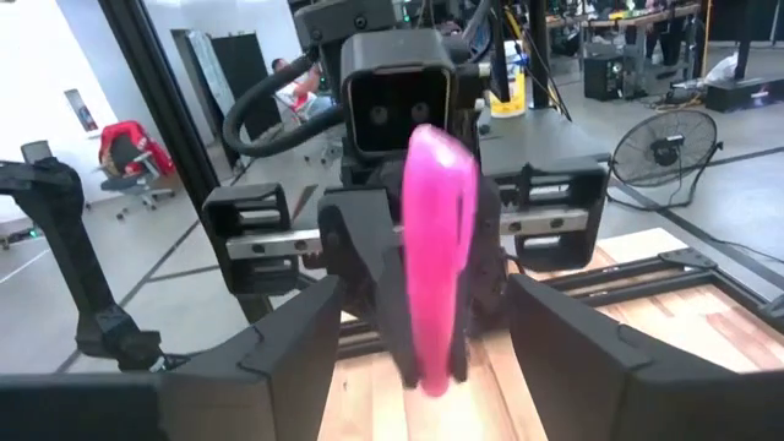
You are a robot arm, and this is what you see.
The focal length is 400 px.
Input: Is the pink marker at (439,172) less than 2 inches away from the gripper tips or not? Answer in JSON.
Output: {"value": true}
